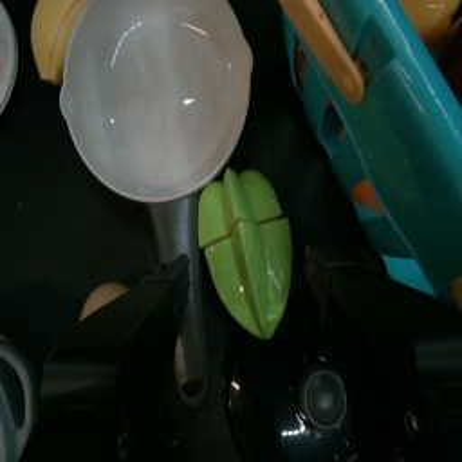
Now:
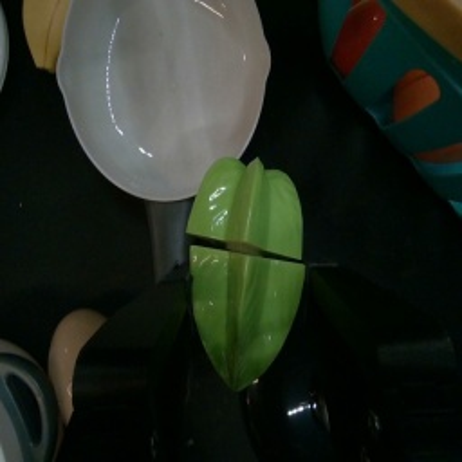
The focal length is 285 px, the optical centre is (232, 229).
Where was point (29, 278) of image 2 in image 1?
[24, 274]
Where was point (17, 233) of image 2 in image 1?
[15, 232]
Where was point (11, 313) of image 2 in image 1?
[5, 307]
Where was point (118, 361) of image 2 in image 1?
on the gripper
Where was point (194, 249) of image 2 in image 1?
moved
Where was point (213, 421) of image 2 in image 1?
[196, 420]
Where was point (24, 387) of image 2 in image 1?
[11, 372]
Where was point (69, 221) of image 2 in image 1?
[64, 221]
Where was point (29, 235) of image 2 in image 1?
[26, 233]
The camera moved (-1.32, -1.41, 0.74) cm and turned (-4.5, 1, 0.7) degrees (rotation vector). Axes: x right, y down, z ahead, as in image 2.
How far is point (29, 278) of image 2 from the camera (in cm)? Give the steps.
Match in image 1: (24, 274)
Lens distortion: small, but non-square pixels can throw off triangulation
Depth ~ 18.5 cm
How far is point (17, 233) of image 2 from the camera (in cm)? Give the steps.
Match in image 1: (15, 232)
Lens distortion: small
Without the rotation = (15, 232) rotated by (4.5, -1, -0.7) degrees = (7, 212)
Parallax in y = 212 - 233 = -21 px
Pixels from centre = 212 - 229 = -17 px
Depth = (focal length * move down - pixels from centre * move ahead) / parallax = (285 * (-1.41) - (-17) * 0.74) / (-21) = (-401.85 - (-12.58)) / (-21) = -389.27 / (-21) = 18.5 cm
